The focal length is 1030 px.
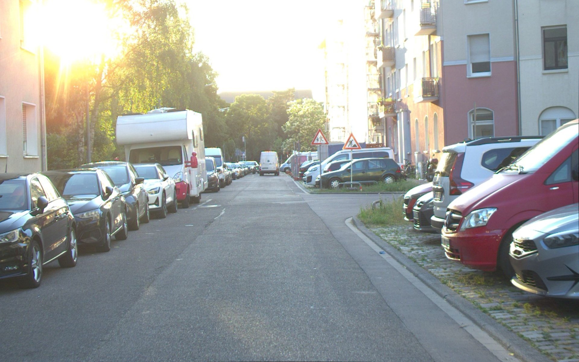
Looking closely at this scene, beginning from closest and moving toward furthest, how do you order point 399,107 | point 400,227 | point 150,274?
point 150,274, point 400,227, point 399,107

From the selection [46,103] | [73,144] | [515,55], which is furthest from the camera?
[73,144]

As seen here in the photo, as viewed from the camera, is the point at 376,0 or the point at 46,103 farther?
the point at 376,0

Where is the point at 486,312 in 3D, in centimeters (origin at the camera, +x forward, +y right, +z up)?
(980, 189, -127)

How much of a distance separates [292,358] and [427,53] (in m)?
53.1

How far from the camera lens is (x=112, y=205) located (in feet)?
56.0

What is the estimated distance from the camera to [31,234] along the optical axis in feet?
39.8

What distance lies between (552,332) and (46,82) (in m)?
25.0

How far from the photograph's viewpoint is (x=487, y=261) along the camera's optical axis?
37.3 ft

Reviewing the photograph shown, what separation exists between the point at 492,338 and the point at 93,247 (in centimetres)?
1008

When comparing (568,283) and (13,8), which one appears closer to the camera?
(568,283)

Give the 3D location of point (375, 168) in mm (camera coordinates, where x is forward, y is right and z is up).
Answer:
(48006, 4086, 429)

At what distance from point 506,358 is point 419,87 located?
184ft

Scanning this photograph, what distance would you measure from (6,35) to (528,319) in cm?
2069

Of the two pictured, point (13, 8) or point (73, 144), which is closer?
point (13, 8)

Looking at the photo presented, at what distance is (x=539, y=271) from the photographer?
9.43 meters

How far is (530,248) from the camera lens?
973 cm

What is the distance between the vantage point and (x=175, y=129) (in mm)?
32685

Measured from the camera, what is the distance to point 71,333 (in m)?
8.75

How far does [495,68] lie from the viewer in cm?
4985

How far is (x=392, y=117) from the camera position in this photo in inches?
3025

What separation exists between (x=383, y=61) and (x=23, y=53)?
5361 centimetres

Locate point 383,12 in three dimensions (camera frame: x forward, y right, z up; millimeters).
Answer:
(78511, 7249, 12404)
